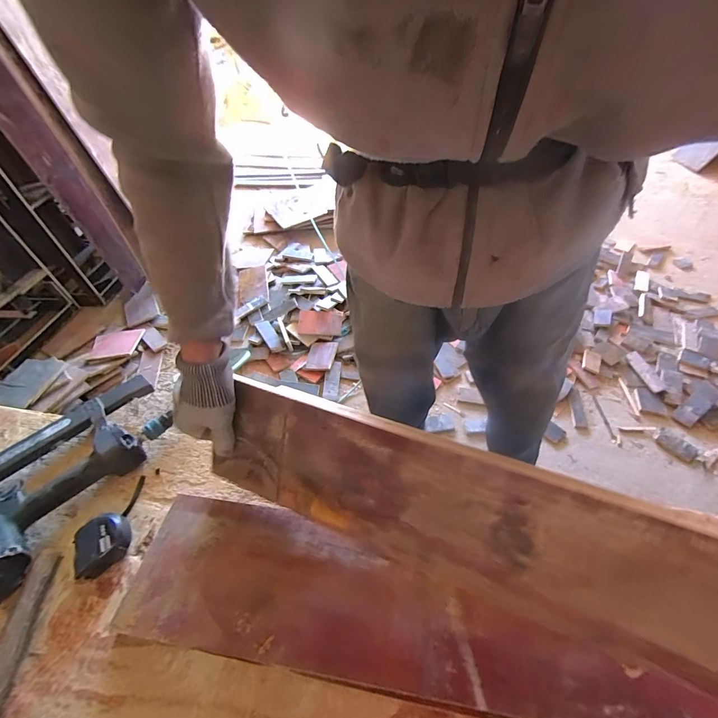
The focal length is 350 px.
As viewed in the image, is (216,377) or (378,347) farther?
(378,347)

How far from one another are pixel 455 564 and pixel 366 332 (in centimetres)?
32.6

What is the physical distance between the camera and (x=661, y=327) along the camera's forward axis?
148.9 centimetres

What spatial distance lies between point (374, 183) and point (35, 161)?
6.494 ft

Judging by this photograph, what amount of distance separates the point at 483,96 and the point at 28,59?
203.7 centimetres

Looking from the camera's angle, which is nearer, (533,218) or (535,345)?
(533,218)

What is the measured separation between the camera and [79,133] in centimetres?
152.8

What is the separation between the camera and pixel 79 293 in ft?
6.443

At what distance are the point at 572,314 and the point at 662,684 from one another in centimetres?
41.2

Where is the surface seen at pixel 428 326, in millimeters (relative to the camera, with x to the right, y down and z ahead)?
(107, -50, 537)

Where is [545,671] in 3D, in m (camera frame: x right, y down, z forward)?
(0.181, 0.304, 0.338)

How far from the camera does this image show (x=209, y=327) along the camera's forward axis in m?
0.386

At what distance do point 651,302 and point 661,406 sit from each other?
58.7 centimetres

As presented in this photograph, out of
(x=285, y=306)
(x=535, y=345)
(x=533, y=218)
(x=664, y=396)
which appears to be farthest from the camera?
(x=285, y=306)

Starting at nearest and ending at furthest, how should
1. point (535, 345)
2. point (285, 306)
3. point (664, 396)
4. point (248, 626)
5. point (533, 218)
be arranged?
point (533, 218), point (248, 626), point (535, 345), point (664, 396), point (285, 306)

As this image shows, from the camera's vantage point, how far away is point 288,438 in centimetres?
42.1

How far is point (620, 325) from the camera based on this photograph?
1525 millimetres

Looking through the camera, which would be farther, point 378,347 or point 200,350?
point 378,347

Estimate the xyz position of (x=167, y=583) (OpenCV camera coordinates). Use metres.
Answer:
(-0.223, 0.260, 0.404)

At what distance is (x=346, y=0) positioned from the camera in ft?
0.459

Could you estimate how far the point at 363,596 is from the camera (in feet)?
1.279

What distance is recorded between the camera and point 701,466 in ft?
3.618

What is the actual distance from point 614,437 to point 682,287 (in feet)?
3.351
